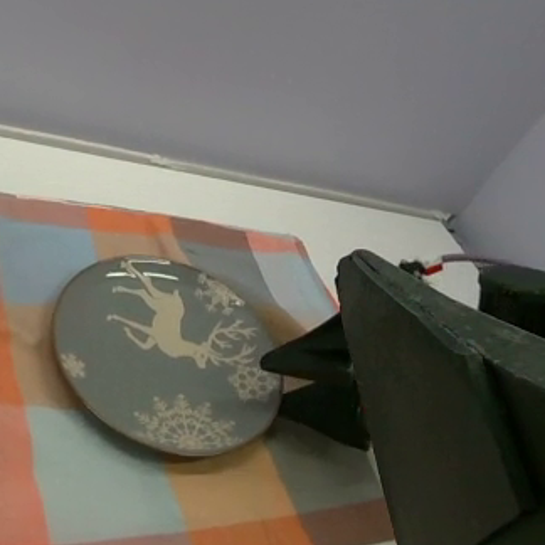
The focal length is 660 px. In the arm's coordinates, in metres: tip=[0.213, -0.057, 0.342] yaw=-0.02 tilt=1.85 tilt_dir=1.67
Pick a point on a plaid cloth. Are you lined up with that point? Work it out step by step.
Plaid cloth: at (41, 497)
Going straight down, the gripper lands: below the image
Offset right in the image ≈ 0.042 m
Offset up in the image ≈ 0.136 m
Image right, in the arm's axes = (cos(yaw), sin(yaw)) = (cos(-0.02), sin(-0.02)) = (1.000, -0.020)
Image up, in the arm's axes = (-sin(yaw), cos(yaw)) = (0.020, 1.000)
Move = offset right × image right + offset up × image up = 0.042 × (1.000, -0.020) + 0.136 × (0.020, 1.000) = (0.045, 0.135) m
Target = tip + move = (0.213, -0.057) + (0.045, 0.135) = (0.258, 0.078) m
Distance to move = √(0.045² + 0.135²) = 0.142 m
Lined up (within 0.02 m)? 0.142 ≥ 0.02, so no
